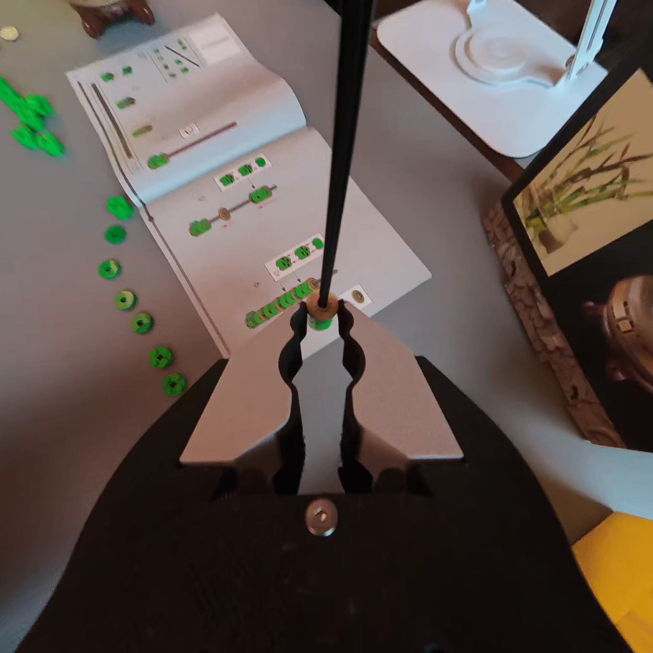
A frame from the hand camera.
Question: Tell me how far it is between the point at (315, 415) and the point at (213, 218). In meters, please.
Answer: 0.19 meters

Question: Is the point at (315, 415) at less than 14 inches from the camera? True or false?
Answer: True

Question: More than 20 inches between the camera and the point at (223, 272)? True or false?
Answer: False

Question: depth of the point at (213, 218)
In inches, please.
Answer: 9 inches

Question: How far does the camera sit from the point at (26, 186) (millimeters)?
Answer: 248 millimeters

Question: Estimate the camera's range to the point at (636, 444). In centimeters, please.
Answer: 16 centimeters

